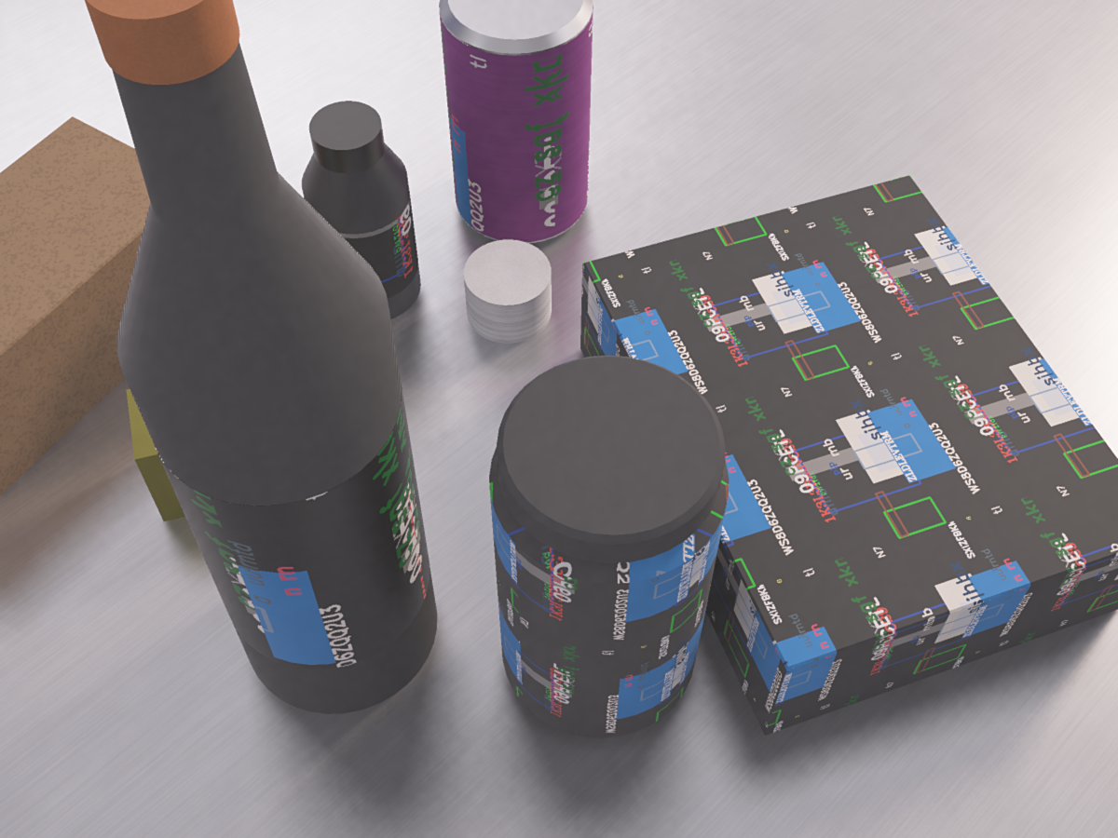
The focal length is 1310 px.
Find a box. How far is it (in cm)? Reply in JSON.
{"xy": [868, 446], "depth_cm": 49.9}
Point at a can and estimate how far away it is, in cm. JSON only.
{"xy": [519, 113], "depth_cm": 56.8}
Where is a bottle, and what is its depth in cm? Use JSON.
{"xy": [364, 195], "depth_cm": 55.1}
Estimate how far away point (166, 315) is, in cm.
33.4
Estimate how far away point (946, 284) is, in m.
0.55
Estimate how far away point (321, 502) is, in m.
0.38
